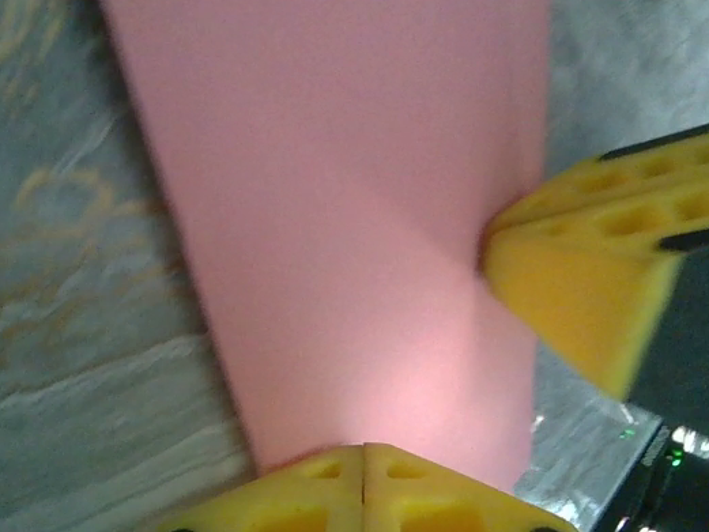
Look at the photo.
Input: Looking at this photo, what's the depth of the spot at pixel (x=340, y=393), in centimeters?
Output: around 10.0 centimeters
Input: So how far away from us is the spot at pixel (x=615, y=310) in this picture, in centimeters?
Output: around 9.9 centimeters
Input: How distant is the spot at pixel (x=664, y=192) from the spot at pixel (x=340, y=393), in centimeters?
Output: around 7.5 centimeters
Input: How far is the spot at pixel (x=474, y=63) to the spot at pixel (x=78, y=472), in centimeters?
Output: around 9.5 centimeters
